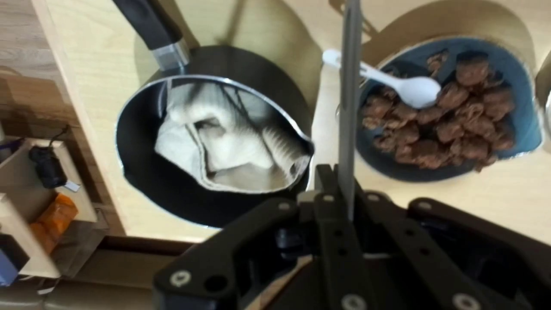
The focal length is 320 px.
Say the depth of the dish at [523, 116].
0.320m
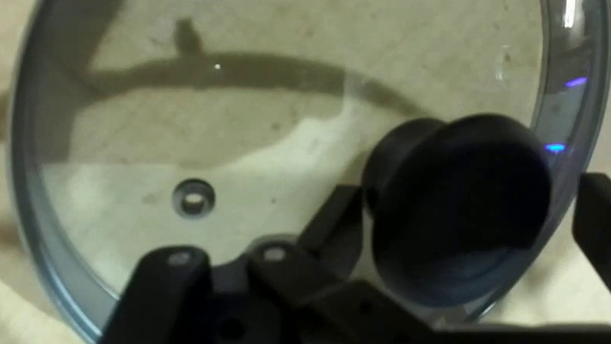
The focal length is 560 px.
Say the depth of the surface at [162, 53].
0.179m
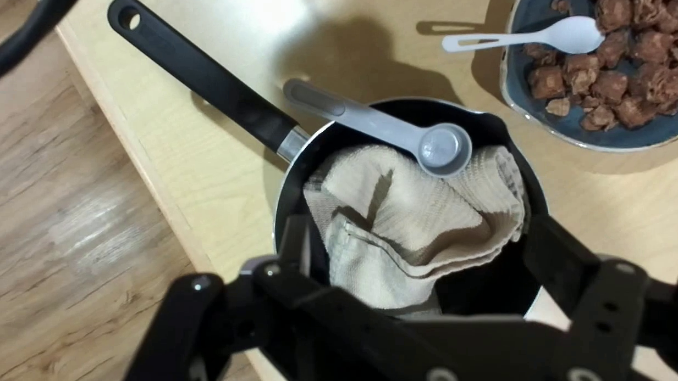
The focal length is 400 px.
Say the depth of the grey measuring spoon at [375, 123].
0.290m
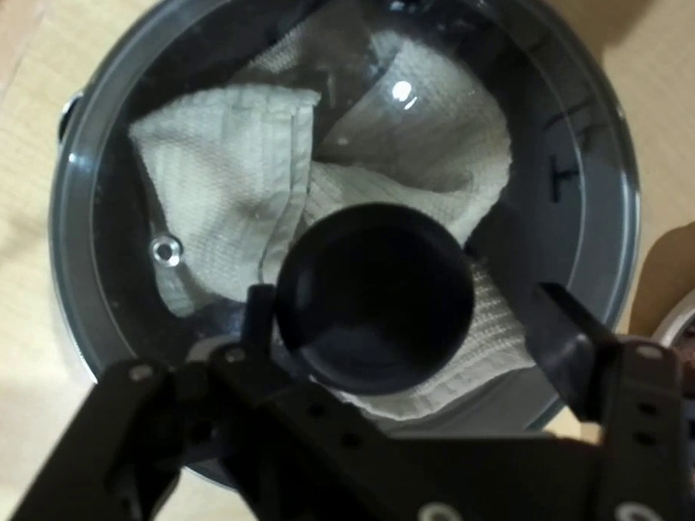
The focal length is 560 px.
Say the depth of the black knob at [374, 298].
0.148m
